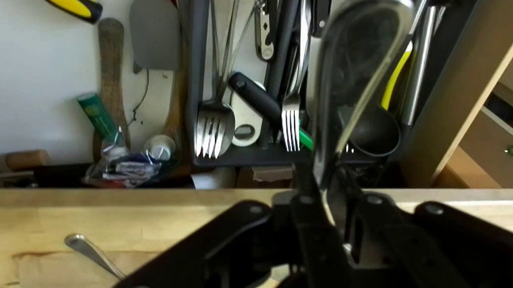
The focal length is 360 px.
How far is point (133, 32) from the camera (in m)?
0.402
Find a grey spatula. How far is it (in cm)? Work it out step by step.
Location: (153, 15)
Edge pixels: (129, 22), (178, 19)
Size in pixels = √((178 − 129)² + (22 − 19)²) = 49 px
Real size ≈ 5.4 cm
Distance from the camera = focal length × real size ÷ size in pixels = 360 × 5.4 ÷ 49 = 39.7 cm
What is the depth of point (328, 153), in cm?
14.8
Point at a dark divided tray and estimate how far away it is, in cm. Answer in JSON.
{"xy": [251, 156], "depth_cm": 51.0}
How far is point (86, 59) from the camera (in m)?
0.426
